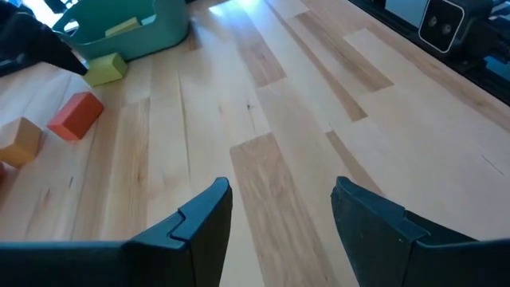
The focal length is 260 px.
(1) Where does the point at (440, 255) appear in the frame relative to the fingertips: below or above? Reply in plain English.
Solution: In the frame, the point at (440, 255) is below the fingertips.
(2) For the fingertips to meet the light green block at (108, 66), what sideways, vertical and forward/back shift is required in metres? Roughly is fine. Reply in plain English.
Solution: 0.24 m left, 0.04 m up and 0.32 m forward in the gripper frame.
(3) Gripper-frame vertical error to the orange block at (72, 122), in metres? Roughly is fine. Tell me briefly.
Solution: Move 0.03 m down.
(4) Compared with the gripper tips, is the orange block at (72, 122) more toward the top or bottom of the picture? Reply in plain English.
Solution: The orange block at (72, 122) is nearer the top of the picture than the gripper tips.
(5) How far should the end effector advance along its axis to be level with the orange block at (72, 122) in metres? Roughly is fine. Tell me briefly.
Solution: Approximately 0.22 m.
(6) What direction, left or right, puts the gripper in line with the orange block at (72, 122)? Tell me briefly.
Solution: That's left.
